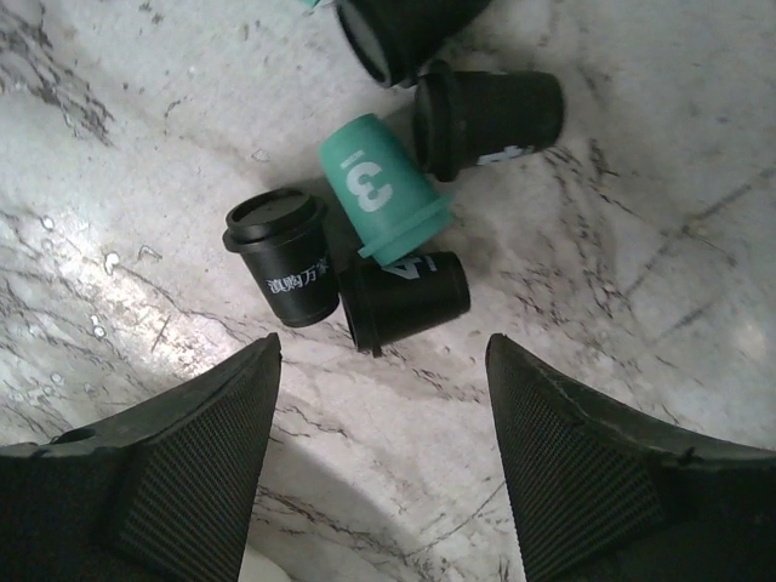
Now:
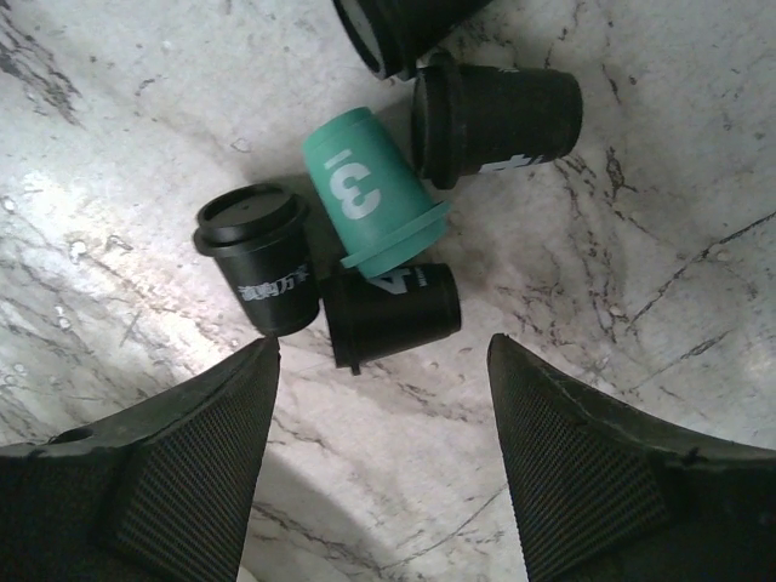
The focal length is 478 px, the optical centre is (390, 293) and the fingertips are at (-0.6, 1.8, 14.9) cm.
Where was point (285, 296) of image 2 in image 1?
[309, 288]
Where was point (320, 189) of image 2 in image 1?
[337, 188]
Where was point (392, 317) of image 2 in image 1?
[405, 304]
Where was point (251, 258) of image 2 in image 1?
[277, 253]
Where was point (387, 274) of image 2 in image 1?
[400, 262]
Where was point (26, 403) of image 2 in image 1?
[62, 412]
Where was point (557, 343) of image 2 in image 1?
[558, 322]
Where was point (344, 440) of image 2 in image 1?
[366, 429]
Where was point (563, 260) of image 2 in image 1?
[557, 243]
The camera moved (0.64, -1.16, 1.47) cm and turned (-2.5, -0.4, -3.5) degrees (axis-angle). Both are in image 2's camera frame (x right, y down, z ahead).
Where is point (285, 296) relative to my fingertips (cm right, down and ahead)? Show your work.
Same point in image 1: (309, 288)
Lens distortion: small
Corrected for the turn = (309, 288) rotated by (2.5, 0.4, 3.5) degrees = (313, 262)
Shift in y = 262 − 296 = -34 px
Pixels from centre = 262 − 293 = -31 px
Depth = (focal length × move down − pixels from centre × move ahead) / shift = (478 × (-1.16) − (-31) × 1.47) / (-34) = (-554.48 − (-45.57)) / (-34) = -508.91 / (-34) = 15.0 cm
Right of the camera = (x − centre x) × depth / focal length = (285 − 390) × 15.0 / 478 = -3.3 cm
Down from the camera = (y − centre y) × depth / focal length = (296 − 293) × 15.0 / 478 = 0.1 cm
Offset = (right, down, depth) − fingertips = (-3.3, 0.1, 15.0) − (-0.6, 1.8, 14.9) = (-2.7, -1.7, 0.1) cm
Between the fingers? maybe
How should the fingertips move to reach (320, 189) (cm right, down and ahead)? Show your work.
Same point in image 1: (337, 188)
Lens distortion: small
Corrected for the turn = (337, 188) rotated by (2.5, 0.4, 3.5) degrees = (347, 163)
Shift in x = 347 − 320 = 27 px
Pixels from centre = 347 − 390 = -43 px
Depth = (focal length × move right − pixels from centre × move ahead) / shift = (478 × 0.64 − (-43) × 1.47) / 27 = (305.92 − (-63.21)) / 27 = 369.13 / 27 = 13.7 cm
Right of the camera = (x − centre x) × depth / focal length = (320 − 390) × 13.7 / 478 = -2.0 cm
Down from the camera = (y − centre y) × depth / focal length = (189 − 293) × 13.7 / 478 = -3.0 cm
Offset = (right, down, depth) − fingertips = (-2.0, -3.0, 13.7) − (-0.6, 1.8, 14.9) = (-1.4, -4.8, -1.2) cm
Between the fingers? no
